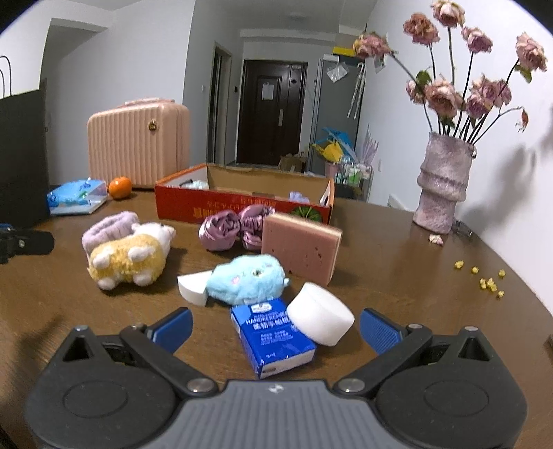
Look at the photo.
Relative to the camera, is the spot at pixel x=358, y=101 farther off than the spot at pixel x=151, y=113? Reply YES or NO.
YES.

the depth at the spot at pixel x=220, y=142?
386 centimetres.

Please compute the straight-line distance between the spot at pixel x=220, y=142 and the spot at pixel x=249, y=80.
152 centimetres.

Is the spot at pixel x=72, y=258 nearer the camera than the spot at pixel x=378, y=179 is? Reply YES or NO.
YES.

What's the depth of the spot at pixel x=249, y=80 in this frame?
407 centimetres.

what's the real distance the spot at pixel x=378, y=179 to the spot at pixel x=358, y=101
146 centimetres.

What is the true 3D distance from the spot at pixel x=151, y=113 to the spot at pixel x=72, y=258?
41 centimetres.

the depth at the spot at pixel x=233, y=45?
326 centimetres.

